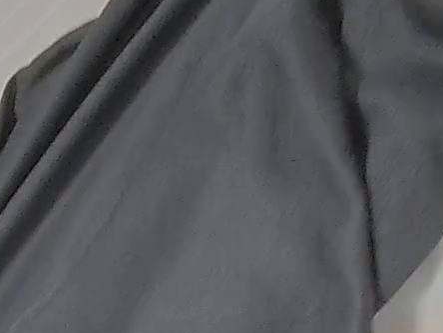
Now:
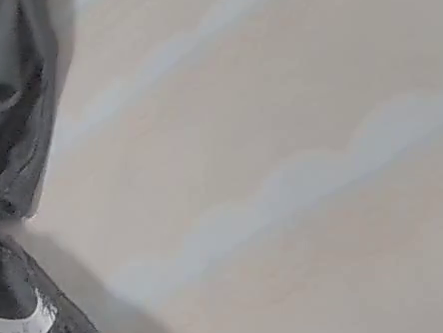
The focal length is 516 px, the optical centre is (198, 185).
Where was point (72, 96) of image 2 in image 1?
out of view
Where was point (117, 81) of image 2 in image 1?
out of view
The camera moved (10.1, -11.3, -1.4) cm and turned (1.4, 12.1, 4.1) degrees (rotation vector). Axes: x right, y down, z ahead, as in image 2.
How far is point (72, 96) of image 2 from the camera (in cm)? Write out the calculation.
Same point in image 1: out of view, so can't triangulate
Estimated depth ≈ 20.8 cm
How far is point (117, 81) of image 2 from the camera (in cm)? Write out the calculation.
Same point in image 1: out of view, so can't triangulate
Estimated depth ≈ 19.4 cm
